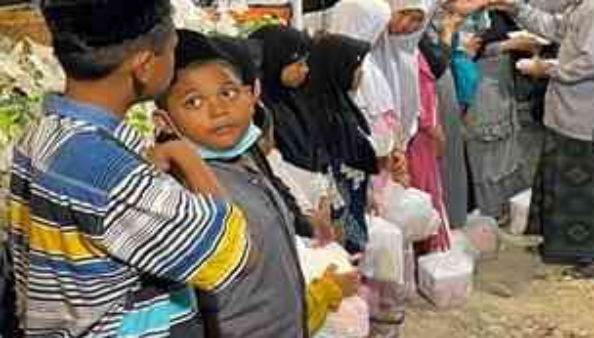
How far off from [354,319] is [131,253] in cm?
192

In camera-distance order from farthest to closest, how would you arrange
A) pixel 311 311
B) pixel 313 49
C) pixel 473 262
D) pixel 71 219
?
pixel 473 262 → pixel 313 49 → pixel 311 311 → pixel 71 219

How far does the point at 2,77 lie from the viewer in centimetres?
276

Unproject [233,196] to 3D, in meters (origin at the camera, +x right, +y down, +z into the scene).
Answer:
(-0.14, 0.06, 2.41)

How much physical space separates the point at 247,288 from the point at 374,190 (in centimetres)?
202

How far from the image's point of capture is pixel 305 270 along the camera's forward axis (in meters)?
3.07

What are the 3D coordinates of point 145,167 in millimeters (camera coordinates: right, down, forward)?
(-251, -3, 1777)

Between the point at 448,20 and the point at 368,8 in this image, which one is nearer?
the point at 368,8

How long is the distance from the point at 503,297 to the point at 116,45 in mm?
3578

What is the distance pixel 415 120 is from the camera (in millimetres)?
4660

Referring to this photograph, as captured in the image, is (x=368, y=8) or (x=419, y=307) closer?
(x=368, y=8)

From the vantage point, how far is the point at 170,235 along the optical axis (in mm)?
1751

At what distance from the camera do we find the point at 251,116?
248 cm

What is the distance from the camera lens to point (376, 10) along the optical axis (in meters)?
4.18

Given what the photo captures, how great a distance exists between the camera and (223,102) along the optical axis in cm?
238

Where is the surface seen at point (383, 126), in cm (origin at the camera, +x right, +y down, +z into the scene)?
(34, -17, 430)

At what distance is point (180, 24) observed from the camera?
11.5ft

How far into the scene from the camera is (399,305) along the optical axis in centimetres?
486

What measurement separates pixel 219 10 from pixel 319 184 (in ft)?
3.11

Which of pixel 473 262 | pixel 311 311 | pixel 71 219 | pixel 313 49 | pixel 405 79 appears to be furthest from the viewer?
pixel 473 262

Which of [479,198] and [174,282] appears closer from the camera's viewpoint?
[174,282]

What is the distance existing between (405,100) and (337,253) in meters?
1.45

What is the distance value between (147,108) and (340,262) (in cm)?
72
